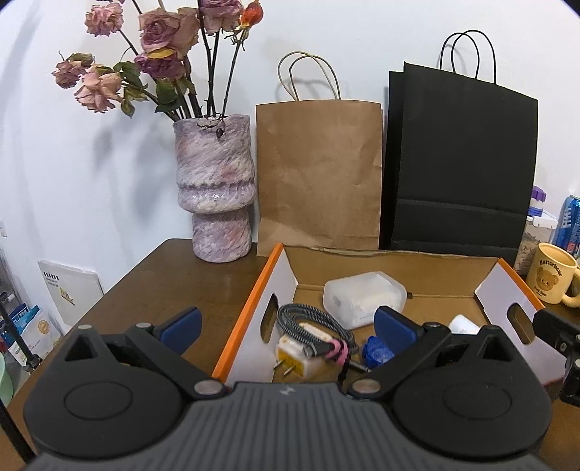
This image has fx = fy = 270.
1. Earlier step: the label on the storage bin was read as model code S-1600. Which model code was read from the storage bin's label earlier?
The model code read from the label was S-1600.
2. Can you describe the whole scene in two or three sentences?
An open box with orange edges sits on a dark wooden table, holding a whitish translucent container and several small items. Behind it stand a tall stone-look vase of faded flowers, a brown paper bag and a black bag, all against a white wall. A yellow mug is at the right, and black gripper parts fill the foreground.
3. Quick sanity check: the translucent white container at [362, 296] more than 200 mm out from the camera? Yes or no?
yes
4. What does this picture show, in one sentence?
A black robotic gripper is in front of an open box of assorted items on a table, with a flower vase and upright bags behind it.
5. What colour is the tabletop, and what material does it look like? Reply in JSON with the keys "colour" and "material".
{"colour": "dark brown", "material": "wood"}
